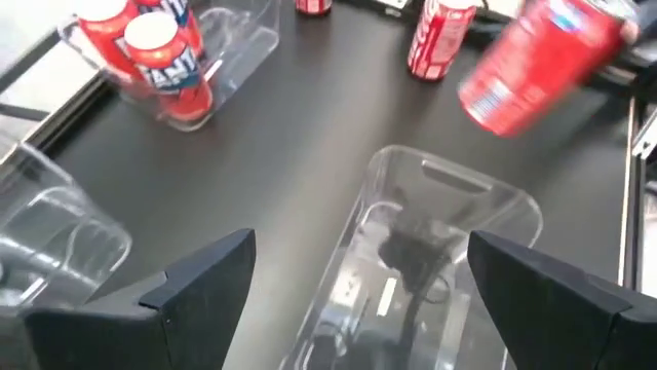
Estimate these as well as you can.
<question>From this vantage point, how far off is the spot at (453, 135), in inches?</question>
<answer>19 in</answer>
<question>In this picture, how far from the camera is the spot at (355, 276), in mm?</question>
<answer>381 mm</answer>
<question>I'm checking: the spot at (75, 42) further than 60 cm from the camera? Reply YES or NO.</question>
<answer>NO</answer>
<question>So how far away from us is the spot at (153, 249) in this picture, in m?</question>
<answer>0.39 m</answer>
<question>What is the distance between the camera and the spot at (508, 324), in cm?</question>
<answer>9 cm</answer>
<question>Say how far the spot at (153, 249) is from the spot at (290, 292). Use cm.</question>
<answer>17 cm</answer>
